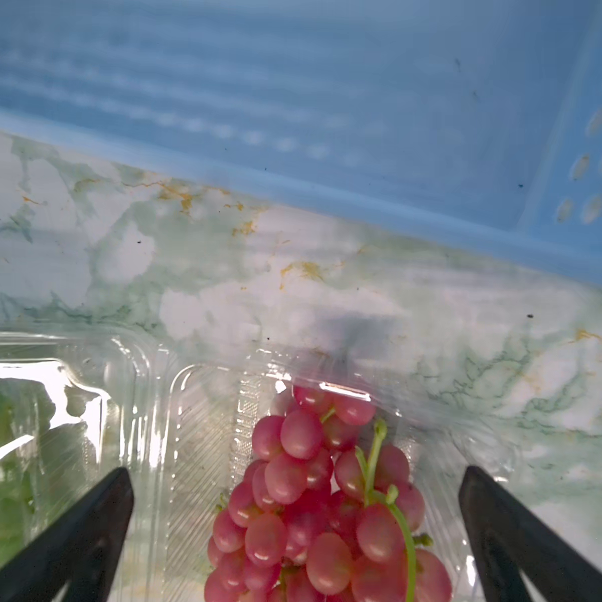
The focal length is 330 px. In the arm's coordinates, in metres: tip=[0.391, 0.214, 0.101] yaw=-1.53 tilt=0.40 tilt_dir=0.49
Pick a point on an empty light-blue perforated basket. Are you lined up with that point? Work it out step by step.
Empty light-blue perforated basket: at (360, 105)
Spot straight below the gripper: (309, 407)
Gap right in the image ≈ 0.019 m
Gap up in the image ≈ 0.125 m
Image right, in the arm's axes = (cos(yaw), sin(yaw)) = (cos(-1.53), sin(-1.53)) = (0.041, -0.999)
Image up, in the arm's axes = (-sin(yaw), cos(yaw)) = (0.999, 0.041)
Move = gap right × image right + gap up × image up = 0.019 × (0.041, -0.999) + 0.125 × (0.999, 0.041) = (0.126, -0.014) m
Goal = tip + move = (0.391, 0.214) + (0.126, -0.014) = (0.517, 0.200) m
Length of the move = √(0.126² + (-0.014)²) = 0.127 m
Lined up (within 0.02 m)? 0.127 ≥ 0.02, so no
